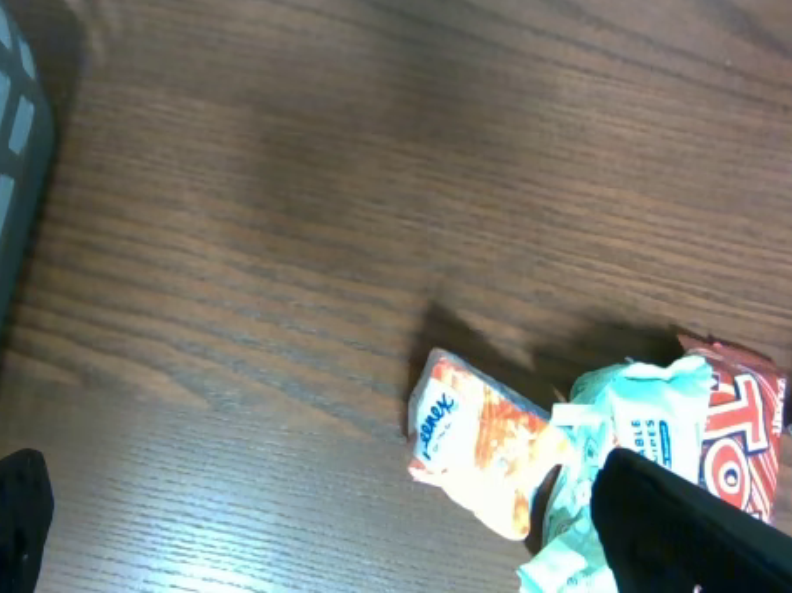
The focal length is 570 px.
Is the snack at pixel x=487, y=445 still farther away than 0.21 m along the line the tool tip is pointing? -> No
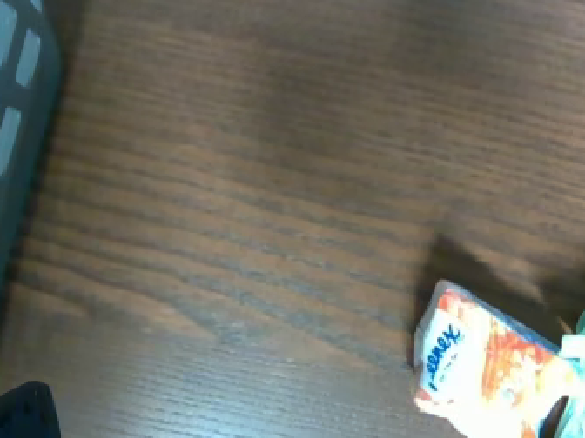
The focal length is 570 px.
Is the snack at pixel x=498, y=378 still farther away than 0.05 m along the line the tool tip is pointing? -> Yes
